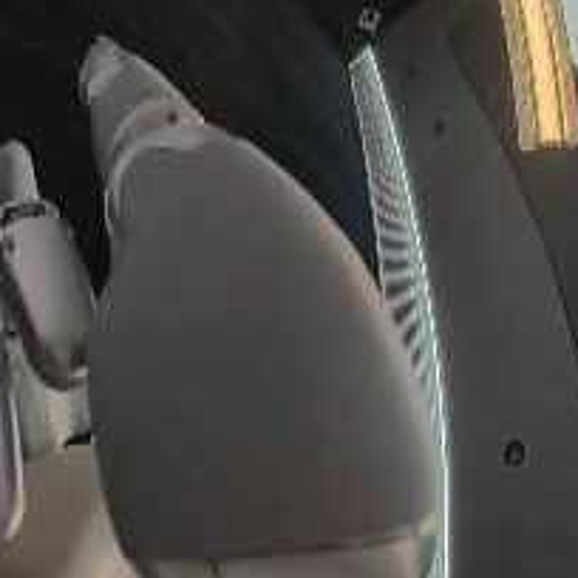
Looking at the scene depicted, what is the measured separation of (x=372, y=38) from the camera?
2.67 meters

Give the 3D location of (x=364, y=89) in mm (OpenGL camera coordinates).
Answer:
(584, 1074, -2615)

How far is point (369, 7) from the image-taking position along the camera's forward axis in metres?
2.55

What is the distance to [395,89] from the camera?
8.278ft

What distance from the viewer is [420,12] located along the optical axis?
8.682ft

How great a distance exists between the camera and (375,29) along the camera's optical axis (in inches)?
104.16

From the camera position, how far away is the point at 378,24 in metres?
2.64

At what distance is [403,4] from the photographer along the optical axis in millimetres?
2614

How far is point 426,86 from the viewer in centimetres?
237.8

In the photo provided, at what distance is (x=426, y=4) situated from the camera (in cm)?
264.1
